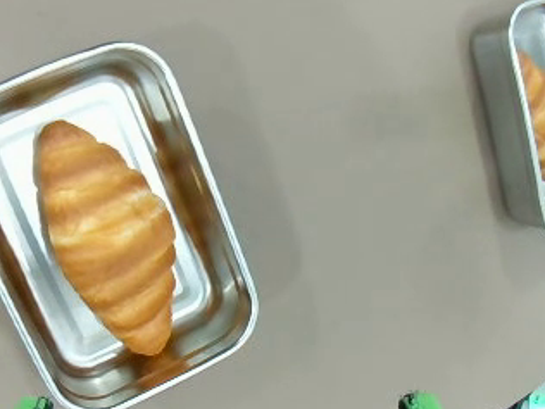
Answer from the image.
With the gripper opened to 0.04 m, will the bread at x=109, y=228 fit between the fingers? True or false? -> false
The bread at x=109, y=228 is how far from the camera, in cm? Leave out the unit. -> 32.8
